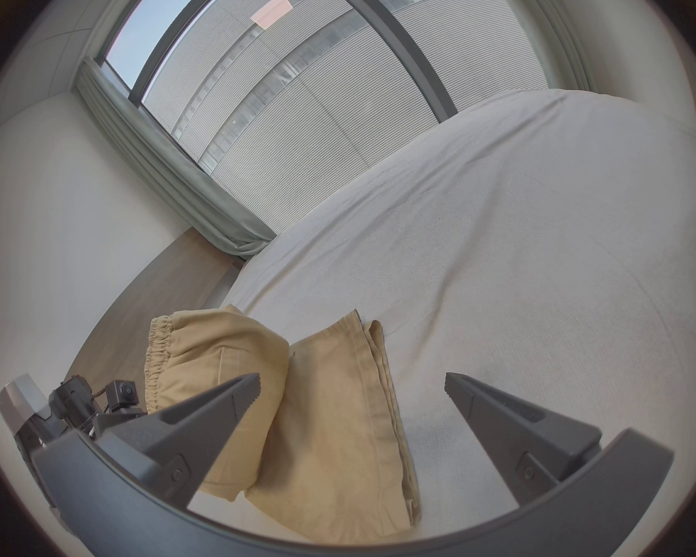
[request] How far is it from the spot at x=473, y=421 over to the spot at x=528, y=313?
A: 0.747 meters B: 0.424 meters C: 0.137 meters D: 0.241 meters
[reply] C: 0.137 meters
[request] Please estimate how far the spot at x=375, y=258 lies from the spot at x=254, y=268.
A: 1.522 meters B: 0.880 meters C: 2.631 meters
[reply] B: 0.880 meters
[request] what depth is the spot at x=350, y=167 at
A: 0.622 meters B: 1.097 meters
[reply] B: 1.097 meters
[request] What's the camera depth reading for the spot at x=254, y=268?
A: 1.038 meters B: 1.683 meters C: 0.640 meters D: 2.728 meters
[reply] A: 1.038 meters
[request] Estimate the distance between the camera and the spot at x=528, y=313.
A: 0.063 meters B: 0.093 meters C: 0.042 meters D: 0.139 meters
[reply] D: 0.139 meters
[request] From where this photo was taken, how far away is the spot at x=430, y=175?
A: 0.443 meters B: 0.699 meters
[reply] A: 0.443 meters
